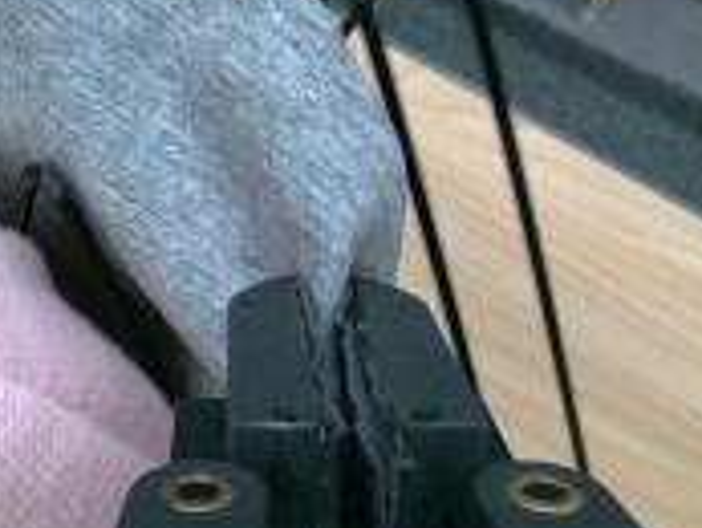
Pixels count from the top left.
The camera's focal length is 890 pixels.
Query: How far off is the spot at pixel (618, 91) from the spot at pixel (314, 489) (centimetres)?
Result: I'd say 133.6 centimetres.
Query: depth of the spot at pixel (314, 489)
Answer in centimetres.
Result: It's 7.7 centimetres away.
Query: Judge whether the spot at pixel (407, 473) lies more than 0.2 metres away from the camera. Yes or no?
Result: no
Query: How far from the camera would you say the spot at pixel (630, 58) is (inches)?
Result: About 54.2 inches from the camera.
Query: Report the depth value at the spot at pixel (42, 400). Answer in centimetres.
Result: Roughly 10.3 centimetres.
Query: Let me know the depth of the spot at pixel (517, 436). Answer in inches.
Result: Looks like 11.9 inches.
